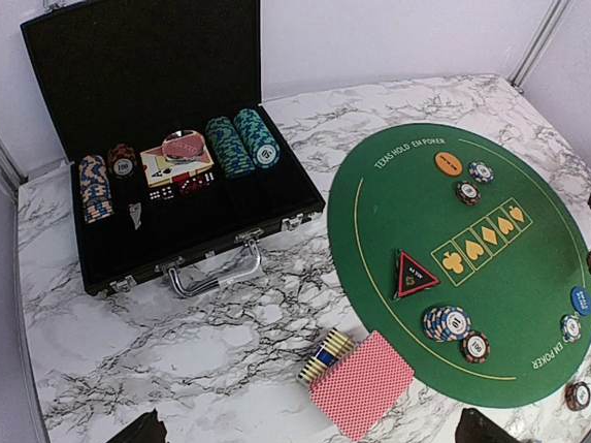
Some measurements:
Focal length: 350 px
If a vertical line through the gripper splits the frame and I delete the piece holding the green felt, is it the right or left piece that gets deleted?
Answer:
Right.
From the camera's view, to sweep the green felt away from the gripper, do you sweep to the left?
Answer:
No.
